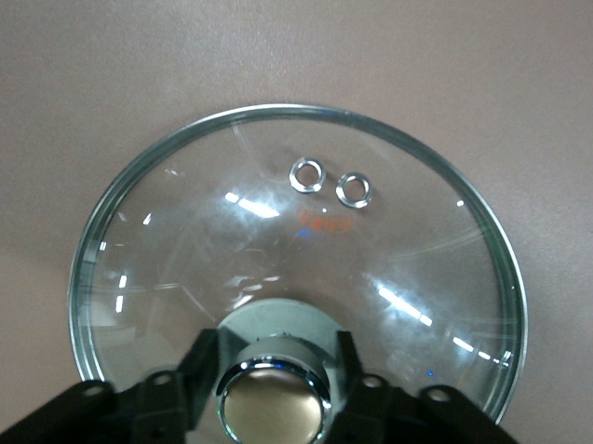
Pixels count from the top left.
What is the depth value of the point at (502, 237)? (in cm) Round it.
About 18 cm.
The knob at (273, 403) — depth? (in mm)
Depth: 138 mm.
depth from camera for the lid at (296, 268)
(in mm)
Around 189 mm.
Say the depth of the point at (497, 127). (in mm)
Approximately 171 mm.
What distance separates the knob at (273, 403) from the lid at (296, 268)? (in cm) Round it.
Best guess: 7 cm.
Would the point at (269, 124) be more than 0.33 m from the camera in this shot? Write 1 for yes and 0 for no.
0
